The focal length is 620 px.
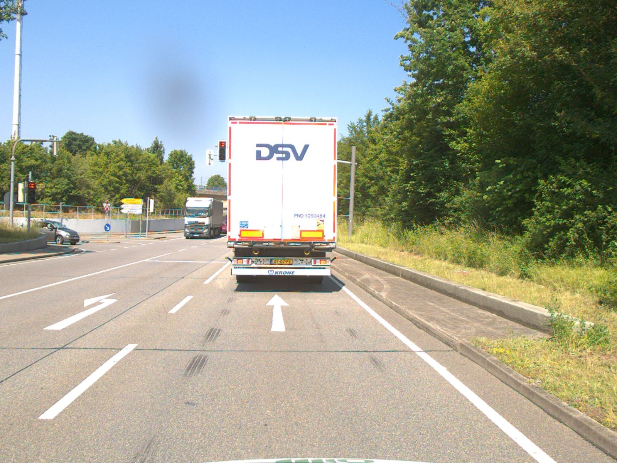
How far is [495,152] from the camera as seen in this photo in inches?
775

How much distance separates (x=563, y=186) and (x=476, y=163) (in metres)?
9.08

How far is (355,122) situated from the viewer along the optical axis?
182 ft

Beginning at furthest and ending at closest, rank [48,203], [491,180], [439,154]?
[48,203], [439,154], [491,180]

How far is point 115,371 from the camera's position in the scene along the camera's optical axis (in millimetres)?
6595

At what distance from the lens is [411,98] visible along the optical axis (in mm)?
24519

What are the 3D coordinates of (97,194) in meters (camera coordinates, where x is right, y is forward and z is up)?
(-24.11, 70.44, 4.03)

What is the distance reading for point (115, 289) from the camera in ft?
49.0

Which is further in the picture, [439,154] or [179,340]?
[439,154]

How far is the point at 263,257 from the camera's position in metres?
17.0

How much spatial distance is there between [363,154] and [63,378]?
42.8m

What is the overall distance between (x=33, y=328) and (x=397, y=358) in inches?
219

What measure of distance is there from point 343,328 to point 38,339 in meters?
4.44

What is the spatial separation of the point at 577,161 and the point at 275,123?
21.9 ft

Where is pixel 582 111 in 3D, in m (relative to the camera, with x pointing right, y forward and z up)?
(6.37, 14.65, 2.66)

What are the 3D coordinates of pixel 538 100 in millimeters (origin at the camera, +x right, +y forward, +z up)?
(6269, 17108, 3405)

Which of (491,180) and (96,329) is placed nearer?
(96,329)

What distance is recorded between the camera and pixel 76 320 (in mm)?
10091

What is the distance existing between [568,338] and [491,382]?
1.80 metres

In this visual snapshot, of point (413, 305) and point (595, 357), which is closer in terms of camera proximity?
point (595, 357)

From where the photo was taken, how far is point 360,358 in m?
7.37

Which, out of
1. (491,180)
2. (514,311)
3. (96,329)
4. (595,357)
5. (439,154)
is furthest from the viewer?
(439,154)

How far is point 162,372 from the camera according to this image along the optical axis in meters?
6.65
